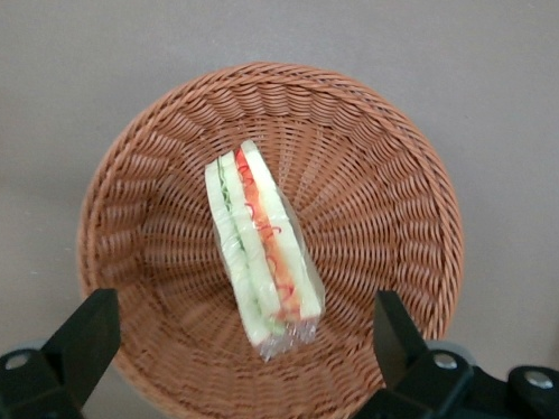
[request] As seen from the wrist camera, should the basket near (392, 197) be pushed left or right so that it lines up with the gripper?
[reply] left
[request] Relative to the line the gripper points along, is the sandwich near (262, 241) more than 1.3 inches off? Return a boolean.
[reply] False
